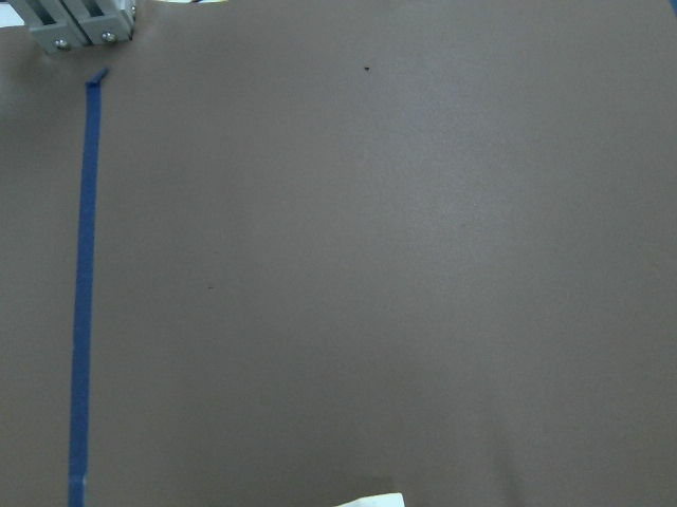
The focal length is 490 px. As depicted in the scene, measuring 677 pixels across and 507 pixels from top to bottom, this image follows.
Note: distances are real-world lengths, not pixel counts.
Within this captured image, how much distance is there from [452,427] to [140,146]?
25.5 cm

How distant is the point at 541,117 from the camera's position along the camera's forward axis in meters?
0.308

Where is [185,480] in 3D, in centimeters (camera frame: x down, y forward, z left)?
(11.6, 24.8, 7.8)

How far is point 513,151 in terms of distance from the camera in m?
0.301

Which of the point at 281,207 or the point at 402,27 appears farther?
the point at 402,27

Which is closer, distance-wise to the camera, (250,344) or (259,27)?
(250,344)

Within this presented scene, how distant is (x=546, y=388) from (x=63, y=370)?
26.0 centimetres

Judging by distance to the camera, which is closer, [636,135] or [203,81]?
[636,135]

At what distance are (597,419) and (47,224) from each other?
33.2 centimetres

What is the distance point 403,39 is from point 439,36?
25mm

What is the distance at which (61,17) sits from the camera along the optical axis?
0.320 meters

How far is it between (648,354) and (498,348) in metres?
0.077

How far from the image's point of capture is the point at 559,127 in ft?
0.999

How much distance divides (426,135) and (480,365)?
144 millimetres

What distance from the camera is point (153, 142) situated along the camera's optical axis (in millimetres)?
319

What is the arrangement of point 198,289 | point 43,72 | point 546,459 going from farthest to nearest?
point 43,72
point 198,289
point 546,459

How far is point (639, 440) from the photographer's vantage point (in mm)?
242

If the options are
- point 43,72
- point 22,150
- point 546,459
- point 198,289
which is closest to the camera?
point 546,459

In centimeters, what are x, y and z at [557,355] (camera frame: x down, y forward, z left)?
(5.5, 25.8, -11.5)

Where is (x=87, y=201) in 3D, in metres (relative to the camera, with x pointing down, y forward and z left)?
(-0.032, 0.306, 0.158)

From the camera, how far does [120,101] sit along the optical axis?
1.086 feet

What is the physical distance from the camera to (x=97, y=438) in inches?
10.13

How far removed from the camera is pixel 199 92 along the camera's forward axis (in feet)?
1.083
